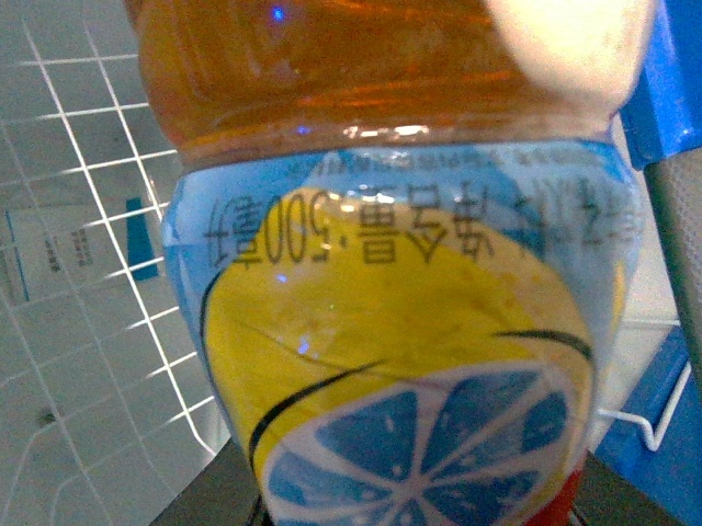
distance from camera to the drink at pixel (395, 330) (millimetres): 66
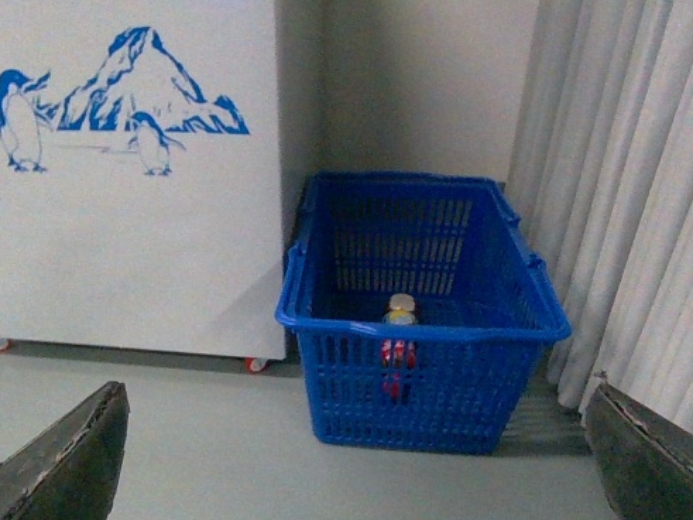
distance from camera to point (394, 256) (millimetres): 1076
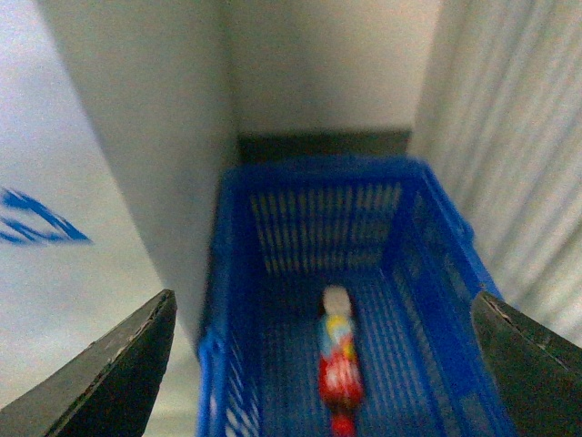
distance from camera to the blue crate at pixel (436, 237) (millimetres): 534
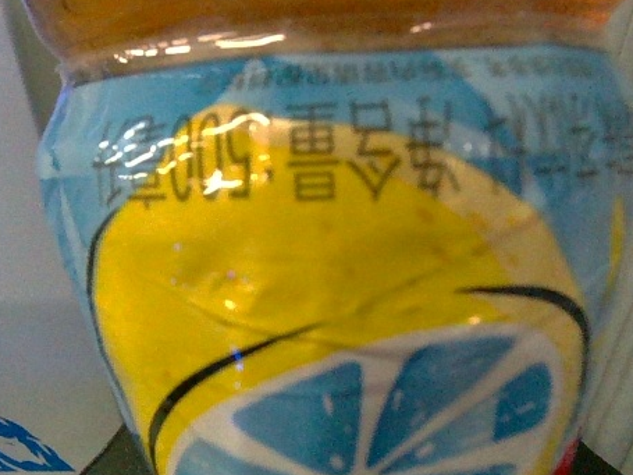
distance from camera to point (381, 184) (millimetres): 82
